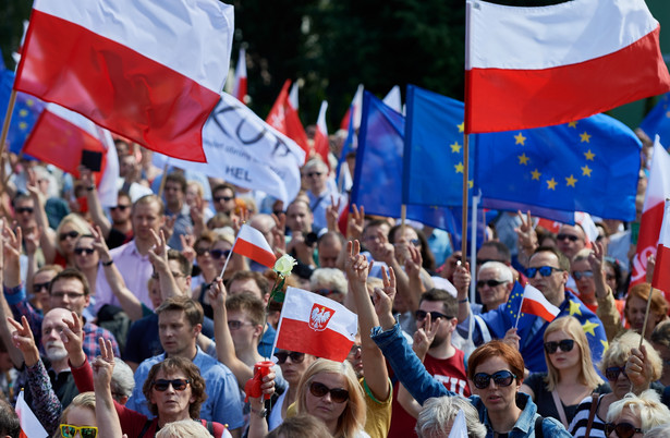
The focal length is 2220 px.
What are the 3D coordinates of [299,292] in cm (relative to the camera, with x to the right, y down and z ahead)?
(-20, 40, 1220)

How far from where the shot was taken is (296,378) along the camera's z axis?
12789mm

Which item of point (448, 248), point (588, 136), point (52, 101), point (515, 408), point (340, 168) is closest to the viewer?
point (515, 408)

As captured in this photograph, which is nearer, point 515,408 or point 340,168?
point 515,408

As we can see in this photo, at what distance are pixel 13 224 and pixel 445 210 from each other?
14.4 feet

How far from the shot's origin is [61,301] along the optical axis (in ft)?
52.0

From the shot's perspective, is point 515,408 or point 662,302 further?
point 662,302

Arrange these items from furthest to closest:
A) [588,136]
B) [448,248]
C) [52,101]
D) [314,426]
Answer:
1. [448,248]
2. [588,136]
3. [52,101]
4. [314,426]

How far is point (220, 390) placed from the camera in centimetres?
1341

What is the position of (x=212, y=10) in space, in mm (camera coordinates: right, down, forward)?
(-821, -1403, 14906)

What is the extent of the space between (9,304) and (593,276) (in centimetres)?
436

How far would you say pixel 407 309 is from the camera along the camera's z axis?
54.4ft

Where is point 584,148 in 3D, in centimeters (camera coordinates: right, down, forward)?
(209, -59, 1859)

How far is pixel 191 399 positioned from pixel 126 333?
4.61 meters

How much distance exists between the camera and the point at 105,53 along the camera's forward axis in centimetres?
1440

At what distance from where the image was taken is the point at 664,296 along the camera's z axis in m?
15.8

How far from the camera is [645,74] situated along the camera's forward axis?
1572 centimetres

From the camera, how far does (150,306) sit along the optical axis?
18406 millimetres

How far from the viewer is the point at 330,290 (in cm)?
1617

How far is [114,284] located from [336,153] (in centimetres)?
1762

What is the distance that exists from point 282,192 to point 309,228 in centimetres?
81

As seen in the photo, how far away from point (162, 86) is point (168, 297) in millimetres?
1467

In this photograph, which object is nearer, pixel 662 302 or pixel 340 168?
pixel 662 302
